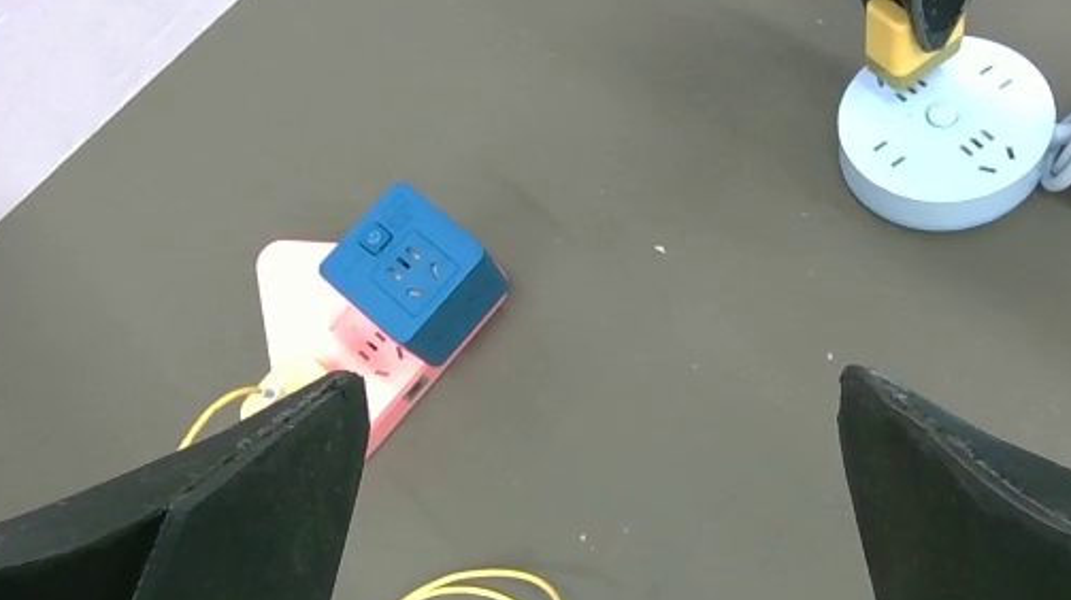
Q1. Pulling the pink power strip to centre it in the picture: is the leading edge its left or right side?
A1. Right

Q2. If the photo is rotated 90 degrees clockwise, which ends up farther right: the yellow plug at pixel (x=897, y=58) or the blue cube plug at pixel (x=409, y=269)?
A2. The yellow plug

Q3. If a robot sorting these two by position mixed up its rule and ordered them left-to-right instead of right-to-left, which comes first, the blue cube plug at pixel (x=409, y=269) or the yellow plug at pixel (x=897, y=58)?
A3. The blue cube plug

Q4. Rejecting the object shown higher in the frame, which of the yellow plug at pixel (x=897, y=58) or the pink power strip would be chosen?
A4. The pink power strip

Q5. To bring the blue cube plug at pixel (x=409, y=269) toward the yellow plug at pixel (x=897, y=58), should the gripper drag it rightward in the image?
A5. Yes

